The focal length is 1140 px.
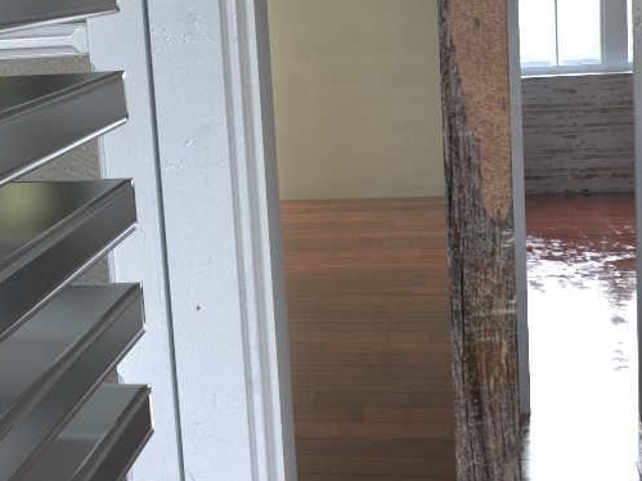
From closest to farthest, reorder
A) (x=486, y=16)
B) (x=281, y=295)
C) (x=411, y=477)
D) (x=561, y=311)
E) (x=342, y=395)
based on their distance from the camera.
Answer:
(x=486, y=16) < (x=281, y=295) < (x=411, y=477) < (x=342, y=395) < (x=561, y=311)

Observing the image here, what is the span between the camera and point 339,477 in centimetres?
383

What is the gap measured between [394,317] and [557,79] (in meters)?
2.92

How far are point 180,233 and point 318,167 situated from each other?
6.53 m

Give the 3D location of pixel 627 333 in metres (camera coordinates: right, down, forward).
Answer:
(1.31, 0.39, 5.06)

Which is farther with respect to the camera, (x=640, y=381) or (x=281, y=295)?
(x=640, y=381)

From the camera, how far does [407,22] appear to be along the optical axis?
25.2ft

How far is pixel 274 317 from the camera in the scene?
1.55 m

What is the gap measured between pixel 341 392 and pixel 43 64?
3.18 m

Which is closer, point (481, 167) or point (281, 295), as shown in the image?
point (481, 167)

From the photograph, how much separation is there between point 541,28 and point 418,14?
83 cm

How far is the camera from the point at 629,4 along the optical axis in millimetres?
7614

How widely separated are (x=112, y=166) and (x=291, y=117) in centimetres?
649

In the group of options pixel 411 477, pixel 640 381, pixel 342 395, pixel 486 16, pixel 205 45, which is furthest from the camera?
pixel 342 395

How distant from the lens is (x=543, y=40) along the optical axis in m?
7.74

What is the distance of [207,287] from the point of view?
1515mm

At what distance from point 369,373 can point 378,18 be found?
361 centimetres

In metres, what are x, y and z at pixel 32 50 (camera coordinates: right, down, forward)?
(-0.38, -0.25, 1.49)

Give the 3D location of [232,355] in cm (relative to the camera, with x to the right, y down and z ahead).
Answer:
(-12, 15, 153)

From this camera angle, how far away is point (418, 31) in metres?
7.69

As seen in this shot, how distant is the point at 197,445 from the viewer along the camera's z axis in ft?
5.16

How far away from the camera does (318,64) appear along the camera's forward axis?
7.83 meters

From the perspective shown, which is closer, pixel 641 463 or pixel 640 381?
pixel 641 463
